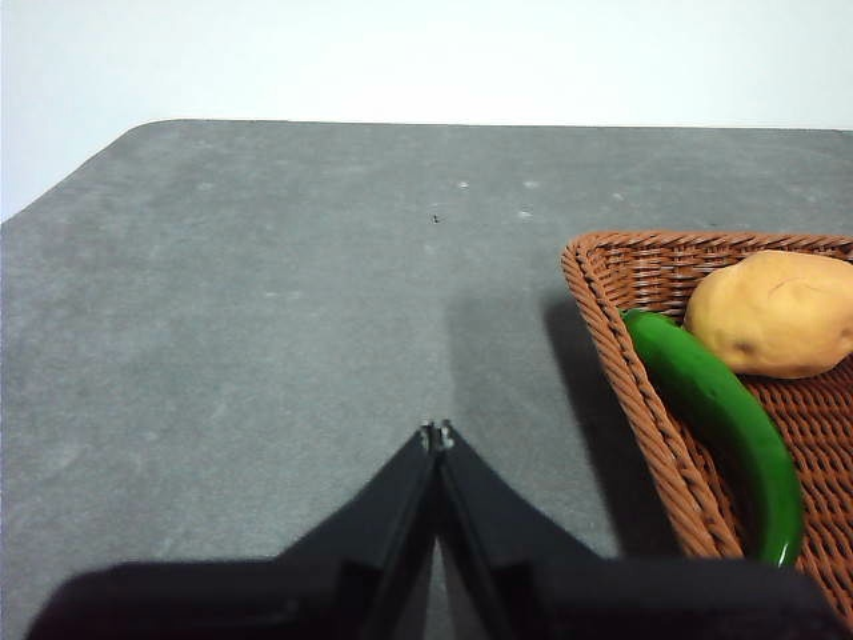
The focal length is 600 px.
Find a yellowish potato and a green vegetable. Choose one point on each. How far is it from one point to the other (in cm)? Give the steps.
Yellowish potato: at (775, 312), depth ~ 28.2 cm
Green vegetable: at (700, 387), depth ~ 27.0 cm
Offset across the image ~ 5.2 cm
Depth offset = 28.2 - 27.0 = 1.2 cm
Distance = sqrt(offset across the image**2 + depth offset**2) = sqrt(5.2**2 + 1.2**2) = 5.3 cm
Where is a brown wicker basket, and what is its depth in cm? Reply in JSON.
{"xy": [617, 270], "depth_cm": 34.6}
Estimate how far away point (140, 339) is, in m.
0.35
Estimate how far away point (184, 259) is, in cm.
43.2
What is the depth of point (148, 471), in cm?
27.3
